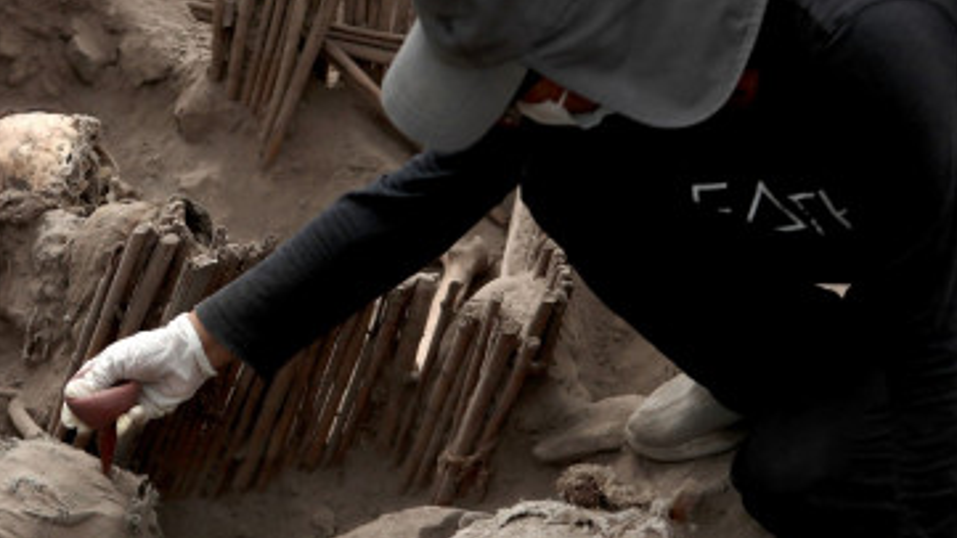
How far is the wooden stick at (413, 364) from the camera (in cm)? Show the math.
Edge pixels: (438, 271), (385, 446)
Actual size ≈ 35.4 cm
Apparent size = √((438 − 385)² + (446 − 271)²) = 183 px
Focal length ≈ 1610 px
Depth = focal length × actual size / apparent size = 1610 × 35.4 / 183 = 311.4 cm
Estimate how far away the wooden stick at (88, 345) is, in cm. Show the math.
Edge pixels: (132, 233), (56, 433)
Actual size ≈ 40.9 cm
Apparent size = √((132 − 56)² + (433 − 233)²) = 214 px
Depth = focal length × actual size / apparent size = 1610 × 40.9 / 214 = 307.7 cm
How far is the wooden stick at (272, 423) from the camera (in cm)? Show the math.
Edge pixels: (300, 355), (244, 491)
Actual size ≈ 28.2 cm
Apparent size = √((300 − 244)² + (491 − 355)²) = 147 px
Depth = focal length × actual size / apparent size = 1610 × 28.2 / 147 = 308.9 cm
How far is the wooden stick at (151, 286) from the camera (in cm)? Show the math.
Edge pixels: (174, 235), (124, 337)
Actual size ≈ 21.2 cm
Apparent size = √((174 − 124)² + (337 − 235)²) = 114 px
Depth = focal length × actual size / apparent size = 1610 × 21.2 / 114 = 299.4 cm
